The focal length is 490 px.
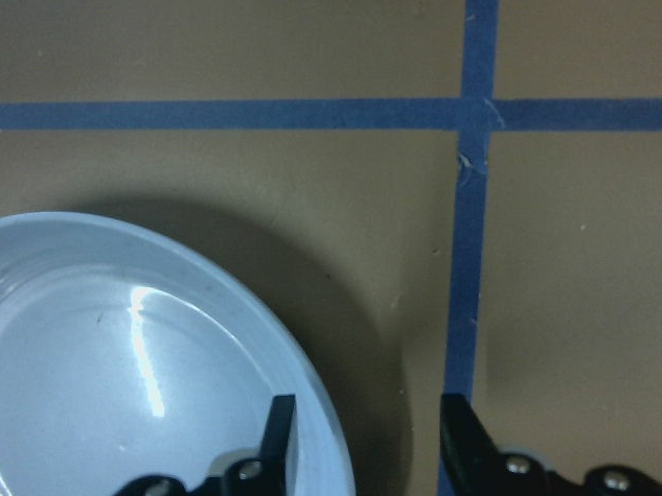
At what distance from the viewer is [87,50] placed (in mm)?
176

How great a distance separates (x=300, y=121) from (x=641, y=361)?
5.51 inches

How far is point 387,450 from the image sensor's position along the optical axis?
183mm

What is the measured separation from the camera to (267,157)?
17.1 cm

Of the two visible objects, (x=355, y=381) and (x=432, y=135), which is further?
(x=355, y=381)

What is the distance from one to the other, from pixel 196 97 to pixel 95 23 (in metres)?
0.046

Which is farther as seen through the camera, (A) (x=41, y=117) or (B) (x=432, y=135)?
(A) (x=41, y=117)

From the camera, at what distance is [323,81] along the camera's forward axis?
16.3 centimetres

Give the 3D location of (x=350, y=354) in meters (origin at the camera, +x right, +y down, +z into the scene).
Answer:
(0.007, 0.039, 0.179)

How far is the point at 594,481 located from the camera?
0.103m

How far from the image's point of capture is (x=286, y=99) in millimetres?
167

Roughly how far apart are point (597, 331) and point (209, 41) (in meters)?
0.164

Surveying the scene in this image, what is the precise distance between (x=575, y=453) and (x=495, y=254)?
7.7 cm

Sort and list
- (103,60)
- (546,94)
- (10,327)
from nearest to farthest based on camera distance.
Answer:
(546,94), (103,60), (10,327)

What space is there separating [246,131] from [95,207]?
0.068m

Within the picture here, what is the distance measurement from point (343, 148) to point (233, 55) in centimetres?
5.0

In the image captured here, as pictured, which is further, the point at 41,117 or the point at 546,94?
the point at 41,117

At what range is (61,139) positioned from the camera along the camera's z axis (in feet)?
0.606

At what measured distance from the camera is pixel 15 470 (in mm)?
215

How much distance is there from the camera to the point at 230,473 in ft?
0.362

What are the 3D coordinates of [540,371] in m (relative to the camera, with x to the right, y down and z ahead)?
(0.072, 0.043, 0.168)

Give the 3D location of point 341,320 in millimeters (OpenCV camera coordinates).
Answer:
(4, 26, 177)

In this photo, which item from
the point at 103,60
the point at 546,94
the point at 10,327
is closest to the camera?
the point at 546,94
